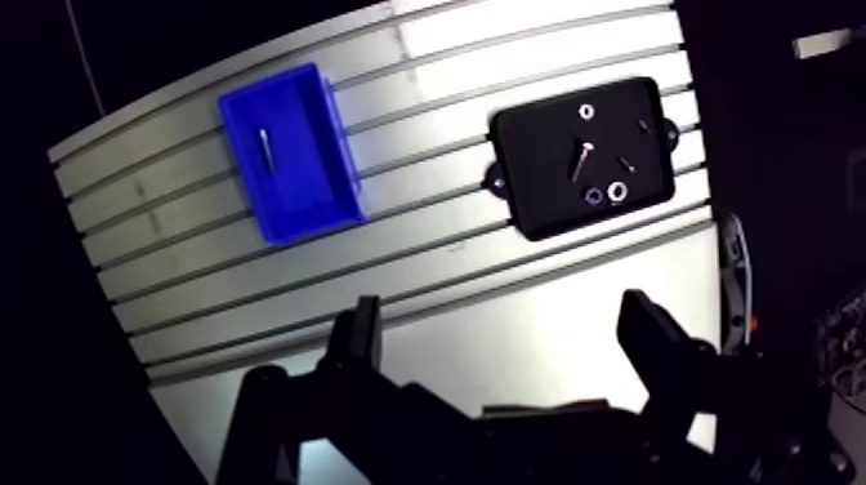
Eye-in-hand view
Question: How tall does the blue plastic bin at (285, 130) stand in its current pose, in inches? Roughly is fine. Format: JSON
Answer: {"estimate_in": 3}

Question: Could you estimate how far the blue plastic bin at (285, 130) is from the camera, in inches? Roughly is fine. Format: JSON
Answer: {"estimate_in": 20}

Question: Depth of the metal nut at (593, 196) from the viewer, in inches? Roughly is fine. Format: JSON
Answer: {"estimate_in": 21}

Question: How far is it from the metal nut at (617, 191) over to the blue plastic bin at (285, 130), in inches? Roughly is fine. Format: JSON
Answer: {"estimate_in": 15}

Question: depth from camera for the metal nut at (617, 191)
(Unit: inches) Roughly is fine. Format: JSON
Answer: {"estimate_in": 21}

